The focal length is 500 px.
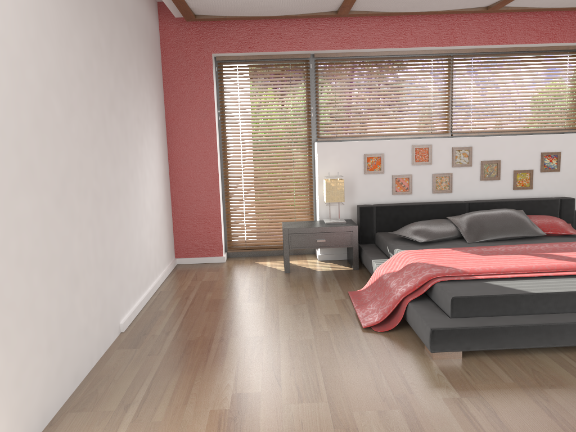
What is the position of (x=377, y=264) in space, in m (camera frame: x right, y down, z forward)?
(0.74, 0.40, 4.12)

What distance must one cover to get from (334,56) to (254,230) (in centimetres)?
199

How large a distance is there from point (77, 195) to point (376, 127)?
3.38m

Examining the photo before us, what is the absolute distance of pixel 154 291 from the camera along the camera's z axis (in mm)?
4178

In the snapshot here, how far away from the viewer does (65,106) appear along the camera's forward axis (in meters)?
2.56

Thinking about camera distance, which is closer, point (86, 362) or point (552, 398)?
point (552, 398)

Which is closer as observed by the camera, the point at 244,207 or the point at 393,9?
the point at 393,9

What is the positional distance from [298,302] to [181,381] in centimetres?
139

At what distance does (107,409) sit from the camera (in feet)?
7.69

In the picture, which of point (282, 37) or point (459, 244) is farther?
point (282, 37)

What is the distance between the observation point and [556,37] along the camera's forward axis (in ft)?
16.4

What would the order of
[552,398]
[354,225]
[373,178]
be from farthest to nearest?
[373,178] > [354,225] > [552,398]

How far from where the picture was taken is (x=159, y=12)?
4.83m

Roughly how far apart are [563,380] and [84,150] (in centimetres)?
279

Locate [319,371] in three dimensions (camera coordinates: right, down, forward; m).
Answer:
(0.17, 0.83, 2.65)

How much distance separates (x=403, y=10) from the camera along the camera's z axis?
4.52m

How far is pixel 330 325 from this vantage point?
10.8 feet

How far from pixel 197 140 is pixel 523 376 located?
3.62 m

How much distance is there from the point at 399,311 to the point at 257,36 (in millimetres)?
3084

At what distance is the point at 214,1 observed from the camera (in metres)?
3.98

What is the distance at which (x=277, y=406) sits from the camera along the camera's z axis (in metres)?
2.32

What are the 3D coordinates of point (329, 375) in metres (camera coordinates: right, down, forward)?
(0.22, 0.83, 2.60)

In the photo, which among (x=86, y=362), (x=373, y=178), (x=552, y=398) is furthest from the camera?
(x=373, y=178)
